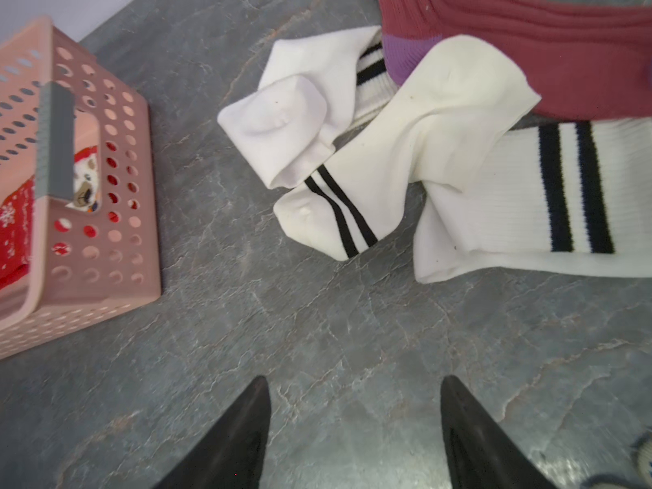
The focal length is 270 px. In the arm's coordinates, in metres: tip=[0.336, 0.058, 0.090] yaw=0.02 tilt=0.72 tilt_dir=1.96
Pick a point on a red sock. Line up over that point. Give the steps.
Red sock: pixel (607, 62)
Where the gripper would land: (393, 351)
Offset right in the image ≈ 0.127 m
Offset up in the image ≈ 0.155 m
Image right, in the arm's axes = (cos(yaw), sin(yaw)) = (cos(0.02), sin(0.02)) = (1.000, 0.020)
Image up, in the arm's axes = (-sin(yaw), cos(yaw)) = (-0.020, 1.000)
Move = offset right · image right + offset up · image up = 0.127 · (1.000, 0.020) + 0.155 · (-0.020, 1.000) = (0.124, 0.158) m
Target = tip + move = (0.336, 0.058) + (0.124, 0.158) = (0.460, 0.216) m
Distance to move = √(0.124² + 0.158²) = 0.201 m
Lined up before the move (within 0.02 m)? 0.201 ≥ 0.02, so no
